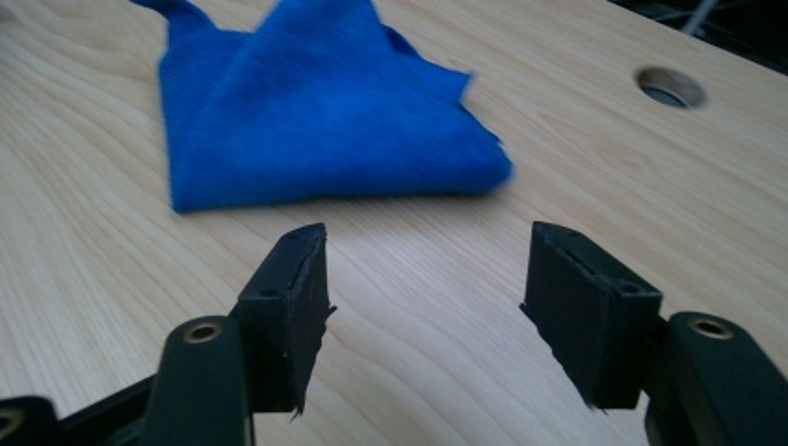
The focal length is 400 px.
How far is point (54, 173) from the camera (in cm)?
20.2
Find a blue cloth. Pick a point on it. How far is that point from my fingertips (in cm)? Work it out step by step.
Where the fingertips would meet: pixel (424, 253), depth: about 11.2 cm
Blue cloth: pixel (313, 112), depth: about 20.3 cm
Forward = object depth - fingertip depth = 20.3 - 11.2 = 9.1 cm
Right of the fingertips: about -4.9 cm
Down from the fingertips: about -6.5 cm
Total distance = sqrt(forward^2 + right^2 + down^2) = sqrt(9.1^2 + (-4.9)^2 + (-6.5)^2) = 12.2 cm
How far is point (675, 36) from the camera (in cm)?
32.7
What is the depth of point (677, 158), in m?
0.241
